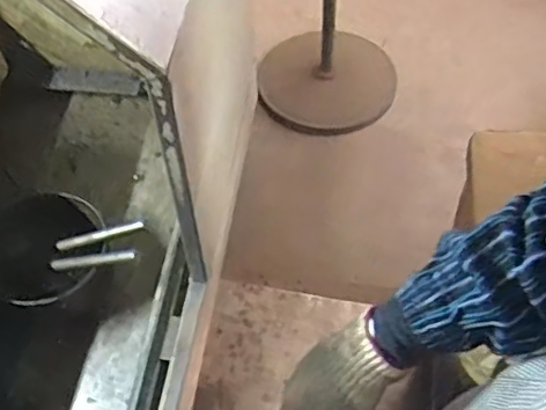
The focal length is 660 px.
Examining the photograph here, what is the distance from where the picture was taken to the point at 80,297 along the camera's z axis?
92.9 centimetres

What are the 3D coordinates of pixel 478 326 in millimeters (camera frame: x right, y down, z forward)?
(141, 83, 459)

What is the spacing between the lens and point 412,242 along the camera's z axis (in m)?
1.891

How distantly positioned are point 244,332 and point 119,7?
1194mm

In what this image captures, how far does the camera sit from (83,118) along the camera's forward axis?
44.87 inches

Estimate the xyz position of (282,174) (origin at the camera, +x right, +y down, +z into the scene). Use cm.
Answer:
(3.0, -9.4, 205.5)

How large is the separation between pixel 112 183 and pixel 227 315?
66.8 centimetres

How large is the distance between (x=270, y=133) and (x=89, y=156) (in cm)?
108.5

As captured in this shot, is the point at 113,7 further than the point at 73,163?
No

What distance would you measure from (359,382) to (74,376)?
0.519m

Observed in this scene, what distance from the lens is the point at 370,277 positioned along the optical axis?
1.780 metres

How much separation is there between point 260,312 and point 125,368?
2.650ft

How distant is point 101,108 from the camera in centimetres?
114.4

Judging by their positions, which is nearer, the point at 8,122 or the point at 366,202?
the point at 8,122

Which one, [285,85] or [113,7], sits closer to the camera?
[113,7]

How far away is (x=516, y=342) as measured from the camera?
18.29 inches

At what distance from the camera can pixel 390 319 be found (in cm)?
49.1

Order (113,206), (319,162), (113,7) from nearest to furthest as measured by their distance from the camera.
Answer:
(113,7) < (113,206) < (319,162)

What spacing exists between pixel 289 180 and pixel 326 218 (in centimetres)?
17.7

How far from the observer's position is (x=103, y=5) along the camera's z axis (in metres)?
0.509

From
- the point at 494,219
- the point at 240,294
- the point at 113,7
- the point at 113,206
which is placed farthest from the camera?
the point at 240,294

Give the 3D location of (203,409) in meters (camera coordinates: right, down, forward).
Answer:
(-0.160, 0.468, 1.497)

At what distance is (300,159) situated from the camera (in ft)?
6.948
